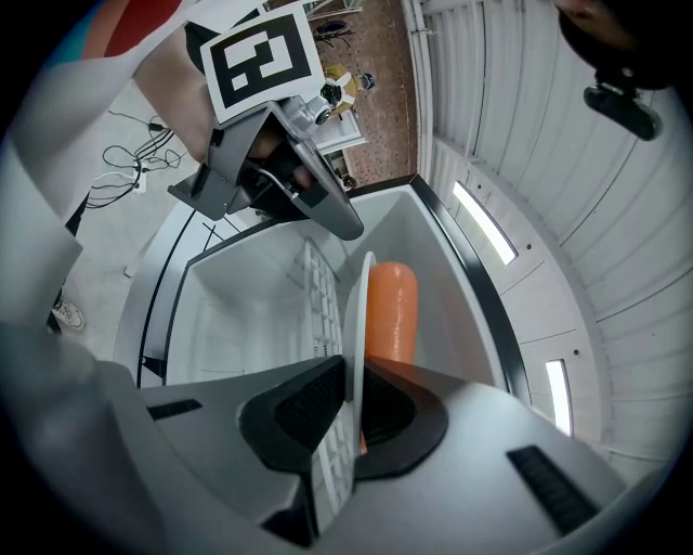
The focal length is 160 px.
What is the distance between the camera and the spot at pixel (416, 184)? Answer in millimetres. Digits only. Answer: 191
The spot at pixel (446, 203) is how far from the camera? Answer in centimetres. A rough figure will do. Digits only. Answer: 251
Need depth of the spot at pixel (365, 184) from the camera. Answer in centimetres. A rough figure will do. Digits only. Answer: 273
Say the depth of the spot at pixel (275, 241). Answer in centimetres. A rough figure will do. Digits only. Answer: 24
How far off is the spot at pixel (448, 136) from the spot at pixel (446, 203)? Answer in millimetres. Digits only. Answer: 1125
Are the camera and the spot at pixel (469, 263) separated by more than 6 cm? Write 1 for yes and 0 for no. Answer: 1
